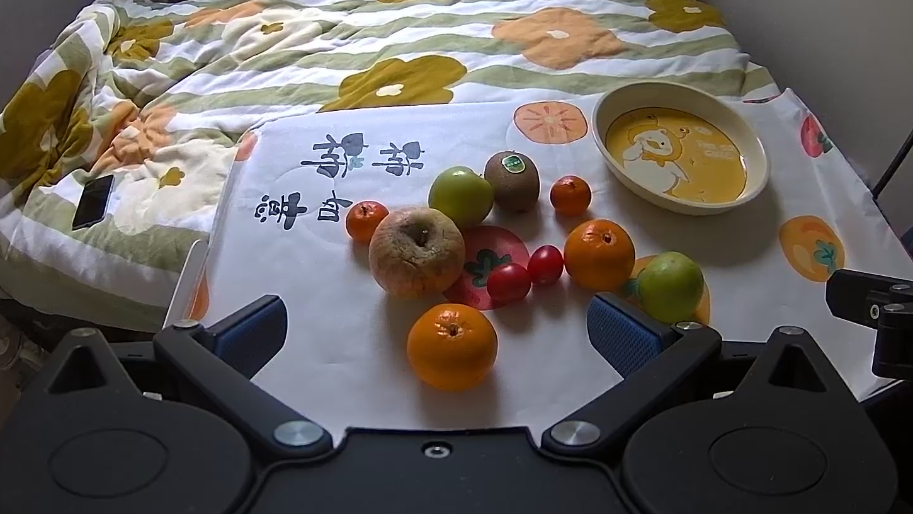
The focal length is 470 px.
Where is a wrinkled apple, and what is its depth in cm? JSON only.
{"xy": [417, 252], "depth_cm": 32.8}
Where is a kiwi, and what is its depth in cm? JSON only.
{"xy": [511, 180], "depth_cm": 40.2}
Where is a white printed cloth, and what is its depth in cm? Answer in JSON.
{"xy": [332, 322], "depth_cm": 35.4}
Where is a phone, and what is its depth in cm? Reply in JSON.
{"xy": [94, 201], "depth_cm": 73.3}
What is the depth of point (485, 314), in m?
0.352
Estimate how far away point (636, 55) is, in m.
0.926
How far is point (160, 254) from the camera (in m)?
0.649
